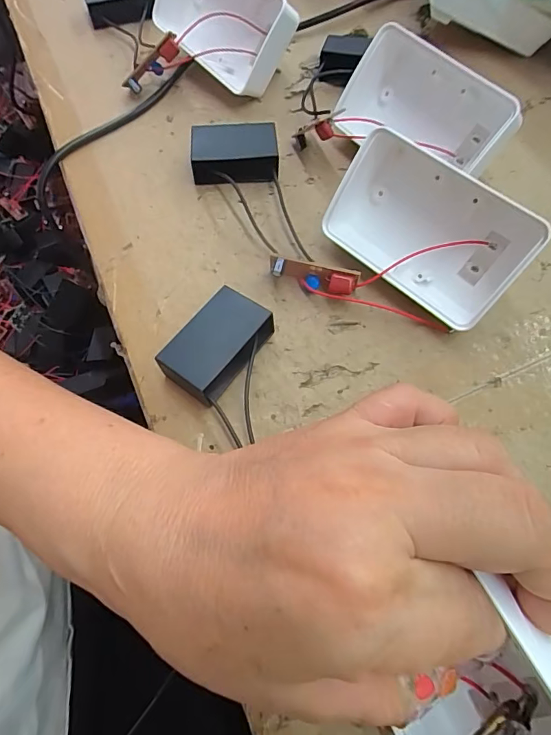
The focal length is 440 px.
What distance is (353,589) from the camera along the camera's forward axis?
93mm

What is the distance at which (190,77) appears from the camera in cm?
28.6

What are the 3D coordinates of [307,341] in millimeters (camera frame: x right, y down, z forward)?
(15, -13, 211)

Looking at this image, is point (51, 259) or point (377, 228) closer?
point (377, 228)

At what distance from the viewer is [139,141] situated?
0.267 meters

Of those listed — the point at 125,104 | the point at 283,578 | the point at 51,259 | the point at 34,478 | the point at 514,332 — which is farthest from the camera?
the point at 51,259

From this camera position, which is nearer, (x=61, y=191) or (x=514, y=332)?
(x=514, y=332)

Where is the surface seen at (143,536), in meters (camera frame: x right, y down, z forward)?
(-0.037, 0.047, 0.123)

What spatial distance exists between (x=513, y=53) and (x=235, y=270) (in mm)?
261

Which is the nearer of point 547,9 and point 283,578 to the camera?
point 283,578

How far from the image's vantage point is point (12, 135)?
2.021 feet

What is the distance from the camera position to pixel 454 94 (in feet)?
0.737

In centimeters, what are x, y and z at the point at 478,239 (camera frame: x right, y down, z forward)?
(9.5, -6.0, 20.4)

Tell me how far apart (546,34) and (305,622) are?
0.378 m

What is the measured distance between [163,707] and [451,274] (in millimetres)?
335

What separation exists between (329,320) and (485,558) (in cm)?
13.1

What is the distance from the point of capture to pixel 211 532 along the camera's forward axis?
4.52 inches

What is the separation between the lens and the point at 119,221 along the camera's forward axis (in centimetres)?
23.9

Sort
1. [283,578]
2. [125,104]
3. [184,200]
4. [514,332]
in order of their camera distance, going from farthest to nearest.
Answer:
1. [125,104]
2. [184,200]
3. [514,332]
4. [283,578]

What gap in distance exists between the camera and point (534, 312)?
21.7cm

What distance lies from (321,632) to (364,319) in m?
0.150

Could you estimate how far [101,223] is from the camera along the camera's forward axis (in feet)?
0.782

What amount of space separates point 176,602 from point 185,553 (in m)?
0.011
